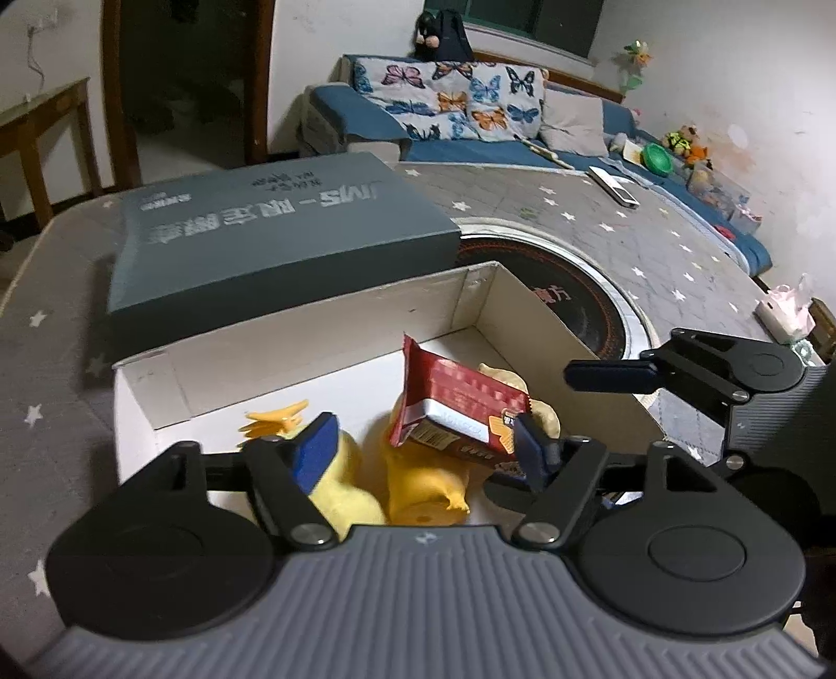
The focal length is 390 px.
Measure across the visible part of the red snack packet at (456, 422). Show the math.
True size ≈ 4.4 cm
Opposite edges: (450, 453), (468, 368)
Size in pixels = √((468 - 450)² + (453 - 368)²) = 87 px
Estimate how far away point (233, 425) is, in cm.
22.3
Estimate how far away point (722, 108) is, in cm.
187.3
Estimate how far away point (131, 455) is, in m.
0.145
